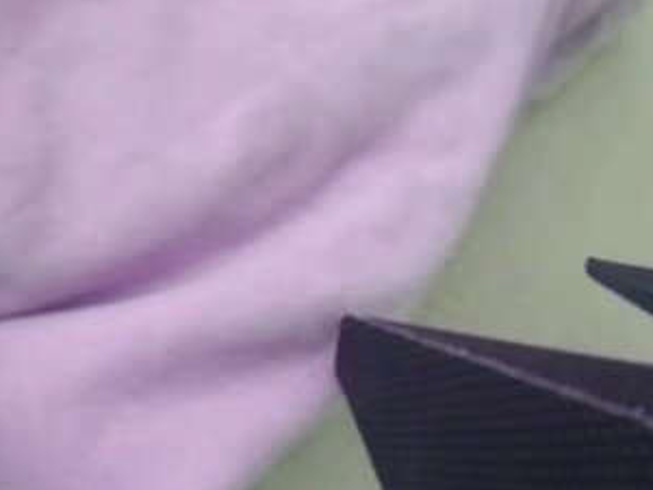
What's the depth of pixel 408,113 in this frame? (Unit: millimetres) 141 millimetres
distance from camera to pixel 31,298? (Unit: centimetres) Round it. 10 centimetres
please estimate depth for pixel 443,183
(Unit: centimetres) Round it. 14 centimetres
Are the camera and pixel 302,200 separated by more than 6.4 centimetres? yes
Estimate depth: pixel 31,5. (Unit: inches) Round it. 4 inches
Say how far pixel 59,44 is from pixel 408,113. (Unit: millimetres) 67 millimetres
